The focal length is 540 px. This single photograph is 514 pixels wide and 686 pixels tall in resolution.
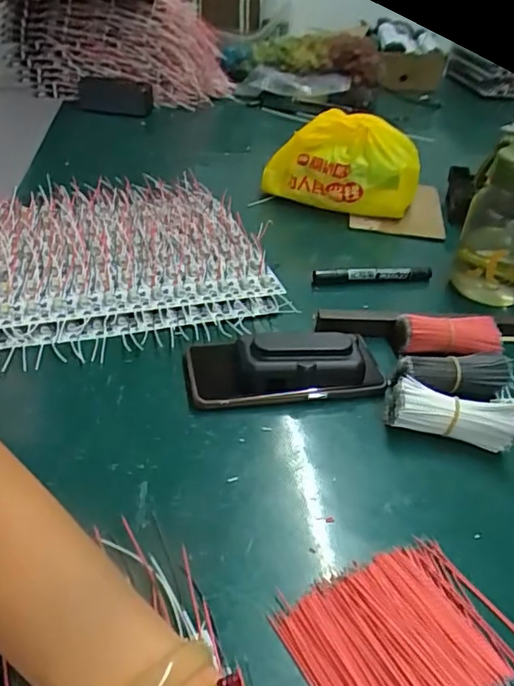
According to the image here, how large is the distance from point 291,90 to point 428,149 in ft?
0.936

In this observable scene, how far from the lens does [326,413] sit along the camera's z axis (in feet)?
1.451

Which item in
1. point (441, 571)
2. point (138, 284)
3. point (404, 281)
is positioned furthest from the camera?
point (404, 281)

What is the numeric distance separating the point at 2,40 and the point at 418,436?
1.054 m

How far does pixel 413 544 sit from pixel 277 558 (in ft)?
0.285

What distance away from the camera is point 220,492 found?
14.49 inches

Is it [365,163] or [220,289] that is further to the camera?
[365,163]

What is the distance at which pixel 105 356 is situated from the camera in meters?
0.476

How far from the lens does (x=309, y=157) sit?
0.698 m

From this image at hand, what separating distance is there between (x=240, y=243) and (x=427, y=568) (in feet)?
1.289

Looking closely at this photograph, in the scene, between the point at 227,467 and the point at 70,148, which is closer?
the point at 227,467

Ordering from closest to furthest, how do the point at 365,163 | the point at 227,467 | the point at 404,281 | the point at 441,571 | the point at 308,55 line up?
the point at 441,571
the point at 227,467
the point at 404,281
the point at 365,163
the point at 308,55

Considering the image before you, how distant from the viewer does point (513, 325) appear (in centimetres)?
51.6

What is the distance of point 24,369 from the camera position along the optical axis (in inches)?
17.87

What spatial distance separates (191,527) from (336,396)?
166 mm

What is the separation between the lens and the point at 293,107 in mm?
1079

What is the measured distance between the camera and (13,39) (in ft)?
3.296

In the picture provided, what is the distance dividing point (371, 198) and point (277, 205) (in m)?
0.135

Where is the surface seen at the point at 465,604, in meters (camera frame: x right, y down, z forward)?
(0.120, 0.151, 0.314)

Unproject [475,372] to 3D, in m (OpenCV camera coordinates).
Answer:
(0.180, 0.025, 0.449)

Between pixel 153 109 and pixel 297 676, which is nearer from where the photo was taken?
pixel 297 676

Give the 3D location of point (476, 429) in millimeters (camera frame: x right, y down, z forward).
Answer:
(163, 64, 404)

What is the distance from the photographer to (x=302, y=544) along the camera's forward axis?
1.129 feet
